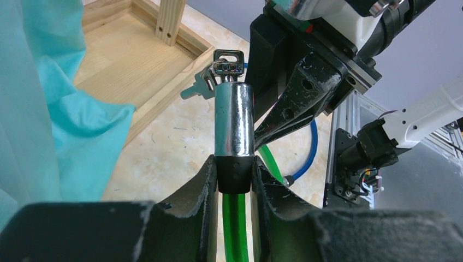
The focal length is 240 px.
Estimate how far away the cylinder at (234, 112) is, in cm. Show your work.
True span ≈ 3.9 cm
Opposite edges: (234, 82), (234, 156)
Span in pixels = 156 − 82 = 74 px
Depth = focal length × true span / span in pixels = 240 × 3.9 / 74 = 12.6 cm
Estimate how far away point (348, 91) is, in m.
0.158
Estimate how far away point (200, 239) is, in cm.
6.7
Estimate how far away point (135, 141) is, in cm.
40.1
